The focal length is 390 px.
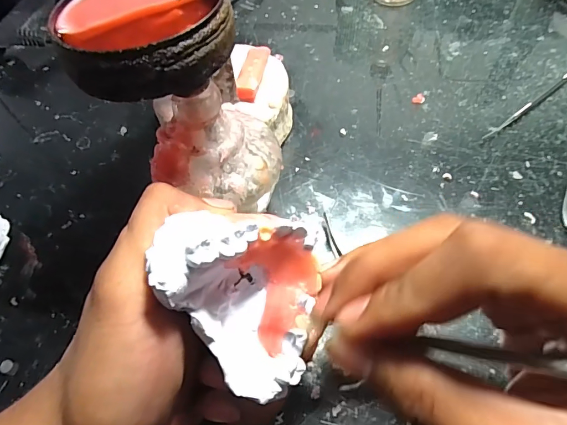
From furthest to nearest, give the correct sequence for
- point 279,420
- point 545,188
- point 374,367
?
point 545,188 → point 279,420 → point 374,367

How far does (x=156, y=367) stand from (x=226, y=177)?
10.7cm

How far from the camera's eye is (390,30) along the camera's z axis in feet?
1.190

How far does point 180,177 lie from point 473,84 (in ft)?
0.832

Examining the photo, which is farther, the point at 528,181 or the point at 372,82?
the point at 372,82

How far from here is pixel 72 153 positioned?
302 millimetres

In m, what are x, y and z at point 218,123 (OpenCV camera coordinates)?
(-0.034, -0.047, 0.205)

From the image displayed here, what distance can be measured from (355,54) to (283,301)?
0.273 meters

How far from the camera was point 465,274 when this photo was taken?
0.098 m

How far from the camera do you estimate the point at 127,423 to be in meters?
0.124

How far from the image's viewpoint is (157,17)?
0.174 m

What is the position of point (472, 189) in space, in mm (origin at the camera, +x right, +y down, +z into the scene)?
(128, -16, 262)

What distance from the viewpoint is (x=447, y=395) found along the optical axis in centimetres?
10.9

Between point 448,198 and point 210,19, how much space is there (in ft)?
0.619

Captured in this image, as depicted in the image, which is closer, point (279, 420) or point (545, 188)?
point (279, 420)

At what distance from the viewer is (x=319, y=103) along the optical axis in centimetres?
31.6

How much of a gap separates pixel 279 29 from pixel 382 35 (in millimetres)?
99

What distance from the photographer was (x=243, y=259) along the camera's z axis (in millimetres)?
140

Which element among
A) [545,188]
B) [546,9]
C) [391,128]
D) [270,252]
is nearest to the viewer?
[270,252]

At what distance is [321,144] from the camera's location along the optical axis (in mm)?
292

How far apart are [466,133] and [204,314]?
0.245 meters

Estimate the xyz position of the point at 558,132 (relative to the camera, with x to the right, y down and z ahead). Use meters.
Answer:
(0.203, -0.059, 0.283)

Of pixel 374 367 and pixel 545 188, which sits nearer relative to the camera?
pixel 374 367
